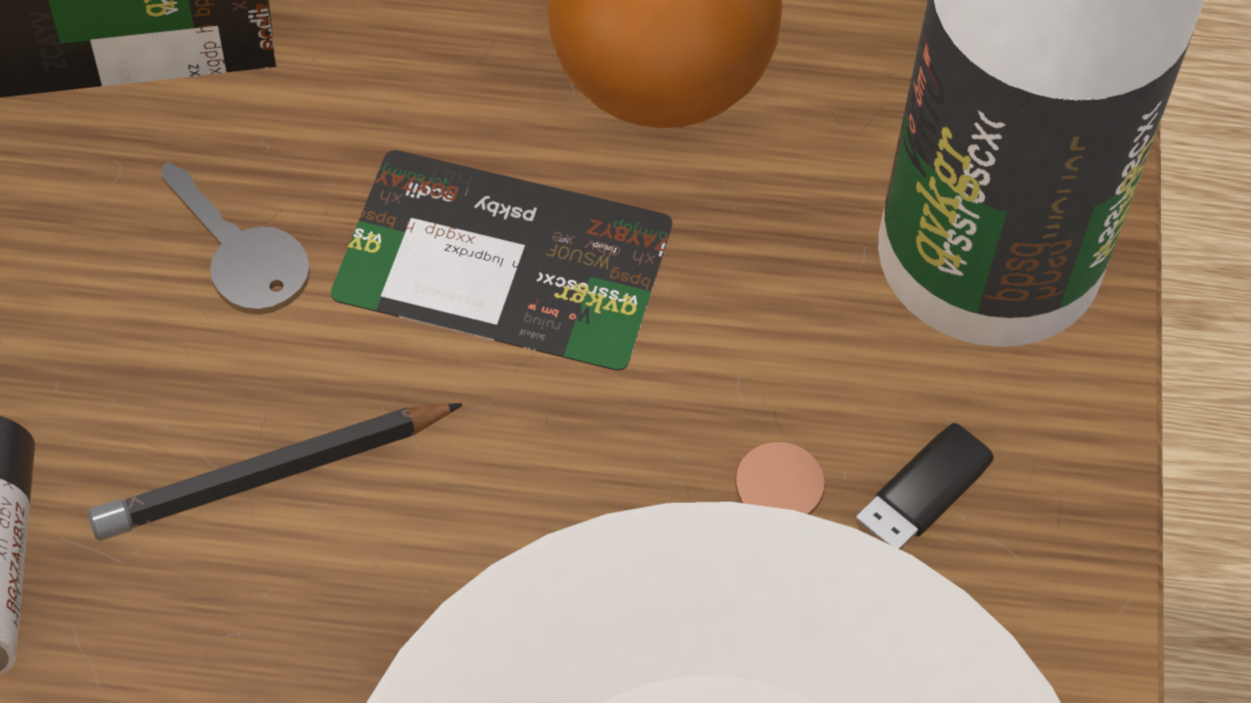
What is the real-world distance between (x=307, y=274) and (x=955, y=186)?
18.2 centimetres

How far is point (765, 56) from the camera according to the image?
0.664 metres

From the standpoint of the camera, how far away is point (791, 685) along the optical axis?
0.599m

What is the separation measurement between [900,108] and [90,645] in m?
0.280

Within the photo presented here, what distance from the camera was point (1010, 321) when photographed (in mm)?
647

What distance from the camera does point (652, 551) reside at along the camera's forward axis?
0.602m

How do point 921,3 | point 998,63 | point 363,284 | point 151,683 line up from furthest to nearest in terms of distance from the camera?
point 921,3
point 363,284
point 151,683
point 998,63

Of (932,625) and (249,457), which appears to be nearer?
(932,625)

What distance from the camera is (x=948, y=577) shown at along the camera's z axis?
0.621 metres

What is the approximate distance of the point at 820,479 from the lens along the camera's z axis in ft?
2.075

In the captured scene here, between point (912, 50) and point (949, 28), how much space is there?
143 millimetres

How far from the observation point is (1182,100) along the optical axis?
172.5 centimetres

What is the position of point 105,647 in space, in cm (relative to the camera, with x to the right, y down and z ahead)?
(-13.2, 7.5, 60.4)

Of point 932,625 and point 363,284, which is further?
point 363,284

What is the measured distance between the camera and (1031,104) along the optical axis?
0.567 metres

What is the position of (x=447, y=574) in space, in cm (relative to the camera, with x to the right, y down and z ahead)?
(-4.6, 5.8, 61.7)

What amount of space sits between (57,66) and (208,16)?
48 mm
